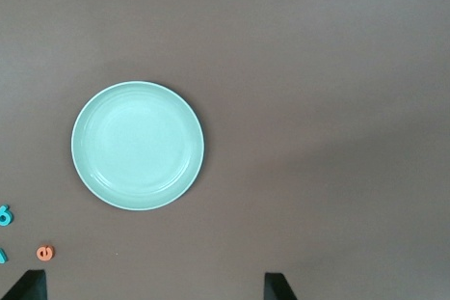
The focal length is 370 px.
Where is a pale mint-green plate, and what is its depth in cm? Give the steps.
Position in the image: (137, 134)
Edges: (71, 145), (203, 145)
Apparent size = 203 - 71 = 132 px
Real size ≈ 19.9 cm
Depth = focal length · real size / apparent size = 370 · 19.9 / 132 = 55.8 cm
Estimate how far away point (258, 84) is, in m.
0.569
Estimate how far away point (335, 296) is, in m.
0.643
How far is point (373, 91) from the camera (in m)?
0.573
